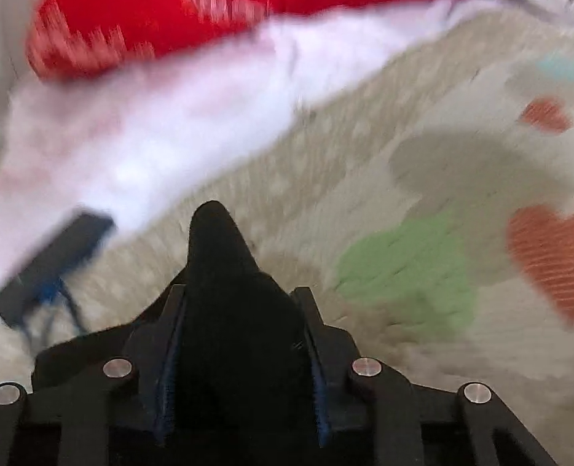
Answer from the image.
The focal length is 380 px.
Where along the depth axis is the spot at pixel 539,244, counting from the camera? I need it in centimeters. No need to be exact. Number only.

21

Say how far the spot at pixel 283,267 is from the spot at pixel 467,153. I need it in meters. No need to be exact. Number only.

0.17

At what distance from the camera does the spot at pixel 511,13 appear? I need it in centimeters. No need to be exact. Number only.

39

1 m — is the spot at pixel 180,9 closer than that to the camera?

yes

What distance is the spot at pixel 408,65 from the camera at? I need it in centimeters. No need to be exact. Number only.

37

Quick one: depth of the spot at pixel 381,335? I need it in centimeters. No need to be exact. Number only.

21

